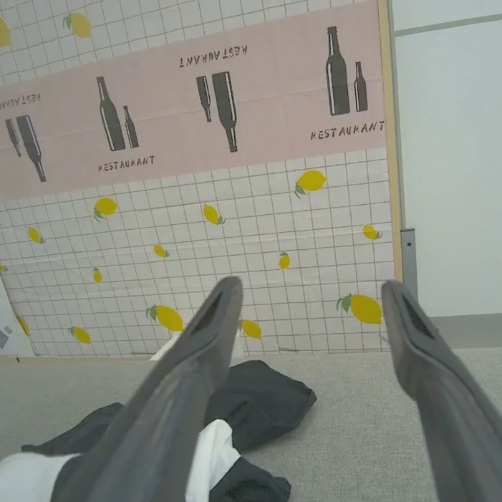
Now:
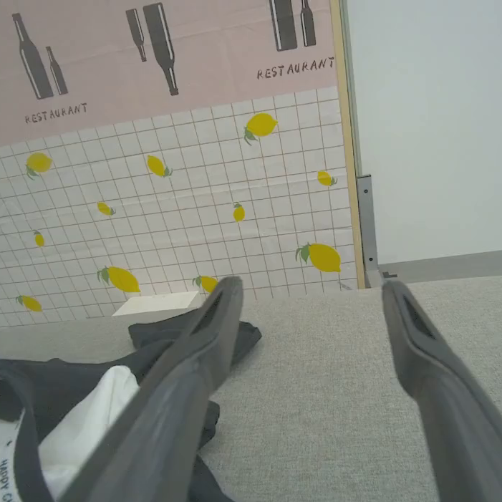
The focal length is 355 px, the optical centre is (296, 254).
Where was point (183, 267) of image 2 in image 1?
hidden
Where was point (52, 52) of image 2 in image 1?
[128, 111]
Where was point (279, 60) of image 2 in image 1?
[332, 123]
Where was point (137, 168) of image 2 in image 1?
[193, 216]
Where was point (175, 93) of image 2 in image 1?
[234, 150]
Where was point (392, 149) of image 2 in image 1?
[436, 205]
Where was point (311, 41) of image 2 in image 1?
[363, 107]
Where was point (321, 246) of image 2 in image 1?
[363, 297]
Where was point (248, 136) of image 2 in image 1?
[298, 190]
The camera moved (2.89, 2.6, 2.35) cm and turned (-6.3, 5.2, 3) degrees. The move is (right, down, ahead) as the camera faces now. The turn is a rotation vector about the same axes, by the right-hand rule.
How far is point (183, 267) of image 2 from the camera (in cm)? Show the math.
Match in image 1: hidden, so can't triangulate
Estimated depth ≈ 102.6 cm
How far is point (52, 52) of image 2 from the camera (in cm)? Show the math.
Match in image 1: (128, 111)
Lens distortion: too large to triangulate
Estimated depth ≈ 82.0 cm
